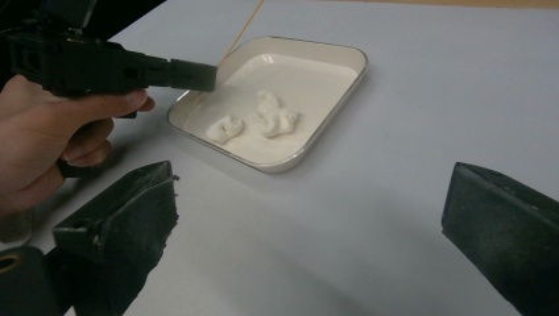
What's the distance from my viewpoint to the surface at 220,213?
(A) 11.9 cm
(B) 35.2 cm
(C) 20.4 cm
(D) 6.9 cm

(C)

What's the distance from my viewpoint to the surface at 21,111?
(A) 4.4 cm
(B) 20.1 cm
(C) 9.4 cm

(B)

What's the distance from my viewpoint to the surface at 164,133?
(A) 16.8 cm
(B) 28.2 cm
(C) 10.0 cm

(B)

What's the distance from my viewpoint to the surface at 104,74?
(A) 51.1 cm
(B) 32.2 cm
(C) 12.8 cm
(D) 20.3 cm

(D)

What's the distance from my viewpoint to the surface at 276,75?
(A) 63.6 cm
(B) 29.4 cm

(B)

What's the distance from my viewpoint to the surface at 218,102?
(A) 61.6 cm
(B) 29.0 cm

(B)

Less than 50 cm between the lens and the surface at 17,34?
(A) Yes
(B) No

(A)

how far is it the surface at 164,133 to the surface at 220,213
(A) 24.9 cm
(B) 12.4 cm
(C) 6.2 cm

(B)

